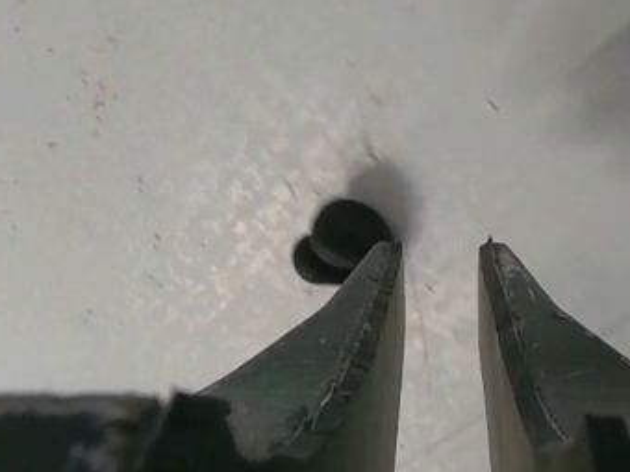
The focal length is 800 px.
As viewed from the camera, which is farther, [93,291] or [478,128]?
[93,291]

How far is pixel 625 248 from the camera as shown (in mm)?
156

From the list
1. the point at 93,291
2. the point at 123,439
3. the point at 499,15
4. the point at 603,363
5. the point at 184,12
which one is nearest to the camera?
the point at 123,439

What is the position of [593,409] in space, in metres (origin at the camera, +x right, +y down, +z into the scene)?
(0.026, 0.016, 0.072)

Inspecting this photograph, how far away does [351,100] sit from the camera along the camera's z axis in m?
0.174

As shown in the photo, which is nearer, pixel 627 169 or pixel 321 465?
pixel 321 465

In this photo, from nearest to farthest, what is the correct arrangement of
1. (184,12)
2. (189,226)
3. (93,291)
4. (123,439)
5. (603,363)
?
(123,439) → (603,363) → (184,12) → (189,226) → (93,291)

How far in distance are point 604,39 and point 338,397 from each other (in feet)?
0.295

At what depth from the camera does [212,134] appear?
20.3 cm

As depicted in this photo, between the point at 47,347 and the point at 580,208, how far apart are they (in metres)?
0.215

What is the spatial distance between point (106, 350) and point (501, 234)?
0.539 feet

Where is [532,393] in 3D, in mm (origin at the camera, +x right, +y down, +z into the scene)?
(21, 15, 78)

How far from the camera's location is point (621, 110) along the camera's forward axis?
5.52 inches

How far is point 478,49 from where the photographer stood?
149 mm

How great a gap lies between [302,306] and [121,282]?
69 millimetres

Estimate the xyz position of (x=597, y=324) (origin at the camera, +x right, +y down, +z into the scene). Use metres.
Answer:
(0.062, 0.020, 0.170)

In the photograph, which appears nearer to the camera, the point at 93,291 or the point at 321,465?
the point at 321,465

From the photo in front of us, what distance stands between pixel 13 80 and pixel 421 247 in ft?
0.414

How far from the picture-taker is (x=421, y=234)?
18.3 centimetres

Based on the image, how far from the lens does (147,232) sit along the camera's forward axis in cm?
23.9

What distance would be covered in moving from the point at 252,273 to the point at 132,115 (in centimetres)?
5.2

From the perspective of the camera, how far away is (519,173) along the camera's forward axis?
0.525 feet

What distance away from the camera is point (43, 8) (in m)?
0.211
